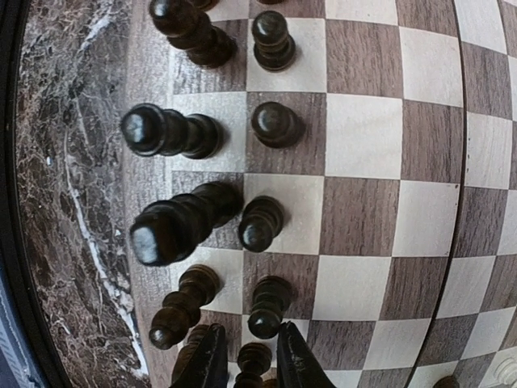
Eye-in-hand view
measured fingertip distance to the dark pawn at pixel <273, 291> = 1.9 cm
